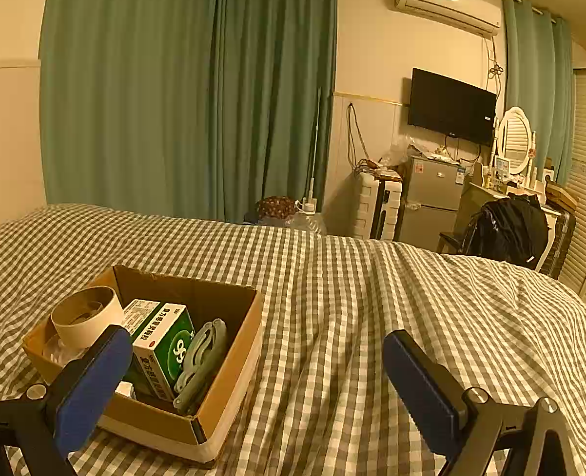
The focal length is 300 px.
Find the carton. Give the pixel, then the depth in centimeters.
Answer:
(162, 344), 26.0 centimeters

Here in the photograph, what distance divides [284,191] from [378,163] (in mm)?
759

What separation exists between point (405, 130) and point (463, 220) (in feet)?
2.46

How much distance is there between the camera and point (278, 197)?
224.3cm

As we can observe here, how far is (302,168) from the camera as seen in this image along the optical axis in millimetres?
2200

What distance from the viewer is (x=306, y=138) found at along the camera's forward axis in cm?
211.7

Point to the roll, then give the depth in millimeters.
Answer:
[88,320], 233 millimeters

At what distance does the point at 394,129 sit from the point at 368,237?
815 mm

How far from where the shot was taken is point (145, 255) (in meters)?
0.55

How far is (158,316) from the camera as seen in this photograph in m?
0.29

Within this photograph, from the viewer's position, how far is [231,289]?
33.8 centimetres

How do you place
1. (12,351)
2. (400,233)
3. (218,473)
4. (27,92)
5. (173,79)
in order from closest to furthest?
(218,473) < (12,351) < (27,92) < (173,79) < (400,233)

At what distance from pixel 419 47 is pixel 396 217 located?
4.211 feet

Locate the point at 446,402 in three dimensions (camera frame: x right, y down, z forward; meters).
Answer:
(0.044, 0.044, 0.066)

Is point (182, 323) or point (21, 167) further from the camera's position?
point (21, 167)

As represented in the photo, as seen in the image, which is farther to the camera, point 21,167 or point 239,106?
point 239,106

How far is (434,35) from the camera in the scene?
166.5 centimetres

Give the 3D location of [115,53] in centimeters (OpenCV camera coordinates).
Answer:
(-72.8, -80.3, 94.0)

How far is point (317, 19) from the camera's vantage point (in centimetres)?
175.1
